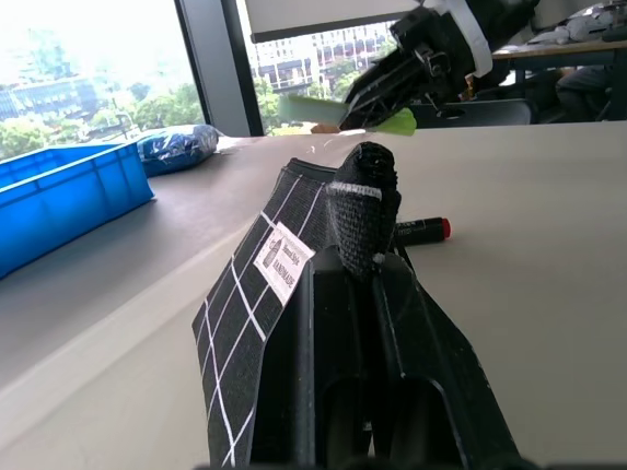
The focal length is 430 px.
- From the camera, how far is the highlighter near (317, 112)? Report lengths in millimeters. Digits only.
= 349
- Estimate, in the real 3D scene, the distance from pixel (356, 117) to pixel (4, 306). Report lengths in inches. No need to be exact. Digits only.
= 13
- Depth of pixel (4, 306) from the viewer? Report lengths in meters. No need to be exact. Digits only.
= 0.37
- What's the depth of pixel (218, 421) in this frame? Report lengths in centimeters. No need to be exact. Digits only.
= 16
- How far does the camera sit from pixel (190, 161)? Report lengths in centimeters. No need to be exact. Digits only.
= 69
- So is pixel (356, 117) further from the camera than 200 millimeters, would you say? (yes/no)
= Yes
